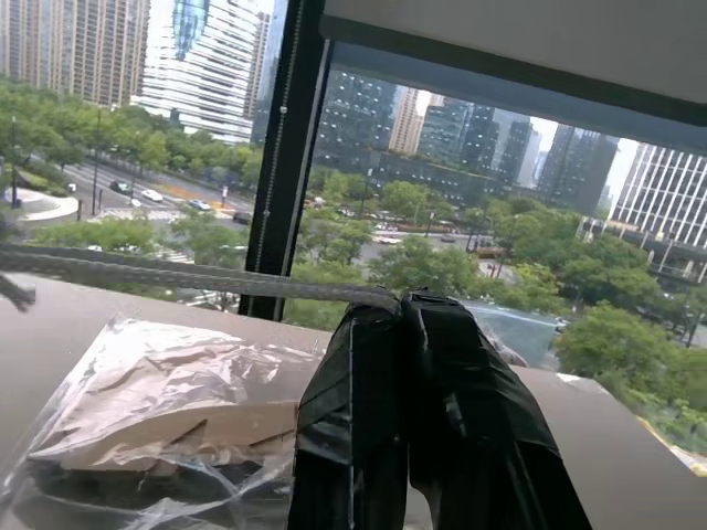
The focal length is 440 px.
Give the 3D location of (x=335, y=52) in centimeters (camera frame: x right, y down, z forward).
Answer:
(-2.1, -34.7, 70.4)

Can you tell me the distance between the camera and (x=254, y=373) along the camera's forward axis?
357 mm

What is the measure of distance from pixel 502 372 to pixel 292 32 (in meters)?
0.725

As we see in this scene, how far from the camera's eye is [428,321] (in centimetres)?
7.5

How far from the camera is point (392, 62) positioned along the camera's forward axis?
699mm

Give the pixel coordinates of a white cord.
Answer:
(188,276)

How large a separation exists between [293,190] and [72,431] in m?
0.540

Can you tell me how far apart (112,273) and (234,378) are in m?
0.284

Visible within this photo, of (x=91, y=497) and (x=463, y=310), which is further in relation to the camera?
(x=91, y=497)

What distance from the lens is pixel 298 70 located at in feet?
2.251

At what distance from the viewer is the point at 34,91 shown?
0.826 metres

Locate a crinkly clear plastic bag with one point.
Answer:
(166, 409)

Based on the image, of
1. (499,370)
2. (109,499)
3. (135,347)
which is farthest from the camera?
(135,347)

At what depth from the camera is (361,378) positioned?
0.209 feet

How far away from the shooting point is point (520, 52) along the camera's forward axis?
1.842 feet

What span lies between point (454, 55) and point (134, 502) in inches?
23.43

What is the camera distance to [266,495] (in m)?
0.261

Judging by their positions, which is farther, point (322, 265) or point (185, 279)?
point (322, 265)

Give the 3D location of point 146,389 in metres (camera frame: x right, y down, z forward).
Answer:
(-0.147, 0.090, 0.314)
